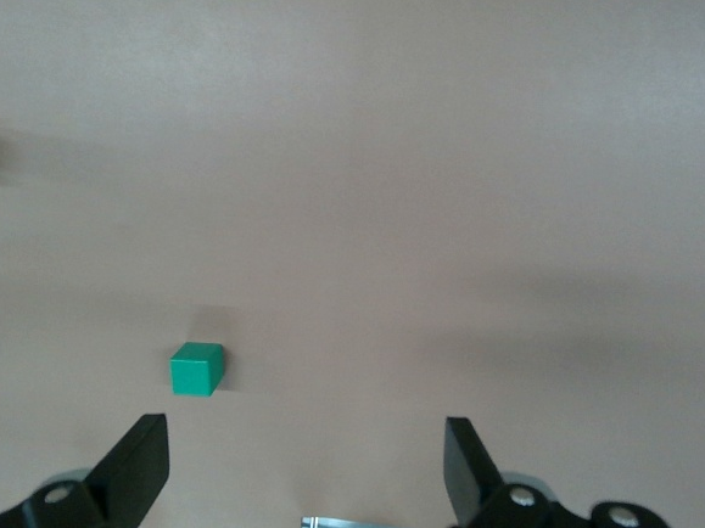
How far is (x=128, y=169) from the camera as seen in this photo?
55.7 centimetres

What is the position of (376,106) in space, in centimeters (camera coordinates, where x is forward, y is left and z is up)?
(52.4, -2.7, 17.6)

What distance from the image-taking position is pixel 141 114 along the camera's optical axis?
539 millimetres

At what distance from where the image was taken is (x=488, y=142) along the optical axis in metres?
0.527

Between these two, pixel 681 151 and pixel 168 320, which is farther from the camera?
pixel 168 320

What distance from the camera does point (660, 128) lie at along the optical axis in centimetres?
51.3

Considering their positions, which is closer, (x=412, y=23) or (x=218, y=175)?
(x=412, y=23)

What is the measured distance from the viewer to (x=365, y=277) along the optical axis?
0.576 m

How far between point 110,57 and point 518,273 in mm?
535

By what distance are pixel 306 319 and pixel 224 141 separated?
0.236 m

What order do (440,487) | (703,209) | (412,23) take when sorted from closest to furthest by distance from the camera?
(412,23) < (703,209) < (440,487)

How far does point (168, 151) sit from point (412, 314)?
1.156 ft

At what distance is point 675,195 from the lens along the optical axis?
20.88 inches

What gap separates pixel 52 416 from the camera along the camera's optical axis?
654 mm

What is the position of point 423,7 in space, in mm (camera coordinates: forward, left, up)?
(495, -75, 272)

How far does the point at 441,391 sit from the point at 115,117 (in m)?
0.522

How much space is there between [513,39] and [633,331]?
0.371 meters

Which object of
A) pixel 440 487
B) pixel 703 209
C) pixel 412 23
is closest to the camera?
pixel 412 23

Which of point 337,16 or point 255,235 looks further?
point 255,235

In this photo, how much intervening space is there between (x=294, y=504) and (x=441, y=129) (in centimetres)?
54.5

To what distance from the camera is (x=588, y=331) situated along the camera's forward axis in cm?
57.8

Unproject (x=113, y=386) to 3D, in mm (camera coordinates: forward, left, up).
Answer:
(636, 327, -168)

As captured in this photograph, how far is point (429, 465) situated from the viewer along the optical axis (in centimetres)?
64.1
